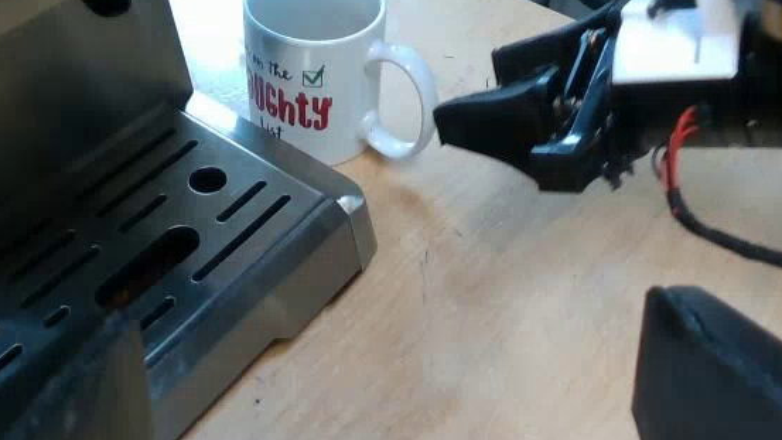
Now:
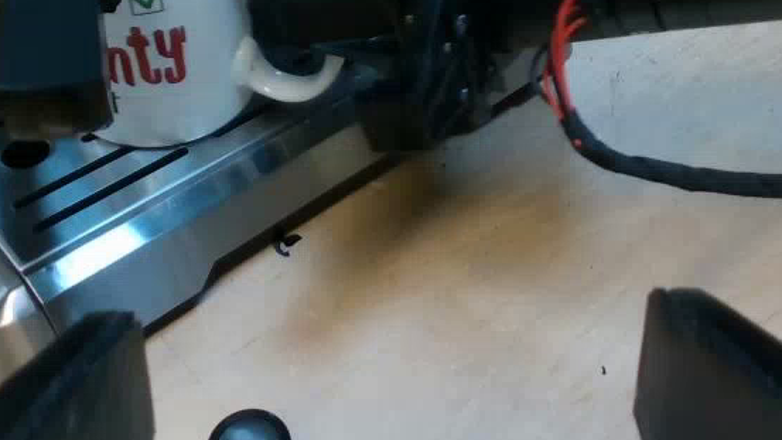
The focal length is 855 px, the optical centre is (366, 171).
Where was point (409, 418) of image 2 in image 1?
out of view
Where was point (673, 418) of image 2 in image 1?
on the gripper
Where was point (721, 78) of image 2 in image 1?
[525, 244]
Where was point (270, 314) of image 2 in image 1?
out of view
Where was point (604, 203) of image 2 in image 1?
[423, 420]
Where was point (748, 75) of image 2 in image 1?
[549, 237]
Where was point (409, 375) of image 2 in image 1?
out of view
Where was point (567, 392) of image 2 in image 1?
out of view
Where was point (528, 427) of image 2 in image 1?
out of view
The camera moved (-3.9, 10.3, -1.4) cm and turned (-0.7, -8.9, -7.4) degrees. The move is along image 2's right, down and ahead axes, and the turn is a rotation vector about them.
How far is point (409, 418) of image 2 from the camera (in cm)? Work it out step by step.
Match in image 1: out of view, so can't triangulate
Depth ~ 32.8 cm
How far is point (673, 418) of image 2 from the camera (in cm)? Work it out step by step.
Match in image 1: it moves with the camera, so can't triangulate
Depth ~ 10.9 cm
